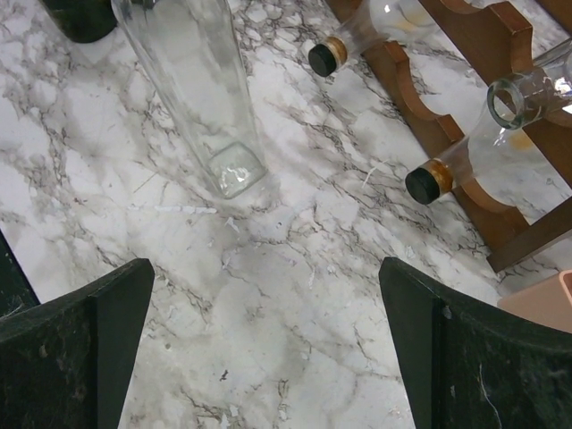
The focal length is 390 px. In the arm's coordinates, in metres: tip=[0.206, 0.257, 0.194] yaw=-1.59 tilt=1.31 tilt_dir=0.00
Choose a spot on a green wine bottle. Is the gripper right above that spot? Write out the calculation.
Green wine bottle: at (82, 17)
Spot straight below the gripper: (292, 335)
Gap right in the picture ≈ -0.230 m
Gap up in the picture ≈ 0.343 m
Picture right, in the arm's axes = (cos(yaw), sin(yaw)) = (cos(-1.59), sin(-1.59)) = (-0.019, -1.000)
Picture up, in the arm's axes = (-sin(yaw), cos(yaw)) = (1.000, -0.019)
Move = gap right × picture right + gap up × picture up = -0.230 × (-0.019, -1.000) + 0.343 × (1.000, -0.019) = (0.347, 0.223) m
New position = tip + move = (0.206, 0.257) + (0.347, 0.223) = (0.553, 0.480) m
Length of the move = √(0.347² + 0.223²) = 0.412 m
Lined up (within 0.02 m)? 0.412 ≥ 0.02, so no
